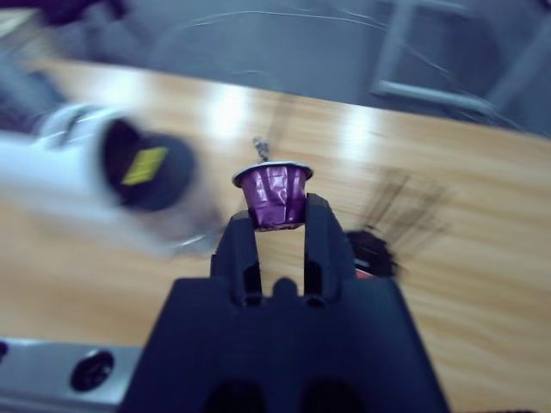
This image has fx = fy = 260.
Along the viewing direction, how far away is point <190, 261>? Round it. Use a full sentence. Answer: The estimated depth of point <190, 261> from the camera is 39 cm.
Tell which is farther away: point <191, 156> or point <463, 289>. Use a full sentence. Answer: Comparing point <463, 289> and point <191, 156>, the more distant object is point <463, 289>.
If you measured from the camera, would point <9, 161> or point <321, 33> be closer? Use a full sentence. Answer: Of point <9, 161> and point <321, 33>, the camera is closer to point <9, 161>.
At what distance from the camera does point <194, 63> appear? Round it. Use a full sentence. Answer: Seen from the camera, point <194, 63> lies at a depth of 181 cm.
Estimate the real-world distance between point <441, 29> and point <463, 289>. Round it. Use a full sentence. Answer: The distance from point <441, 29> to point <463, 289> is 254 cm.
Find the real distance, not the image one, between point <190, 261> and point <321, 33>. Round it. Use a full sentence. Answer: Between point <190, 261> and point <321, 33>, the distance is 226 cm.
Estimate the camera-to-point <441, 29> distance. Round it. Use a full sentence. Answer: Along the camera's viewing axis, point <441, 29> is 203 cm out.
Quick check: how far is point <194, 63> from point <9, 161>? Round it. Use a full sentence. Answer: Point <9, 161> lies at a distance from point <194, 63> of about 193 cm.
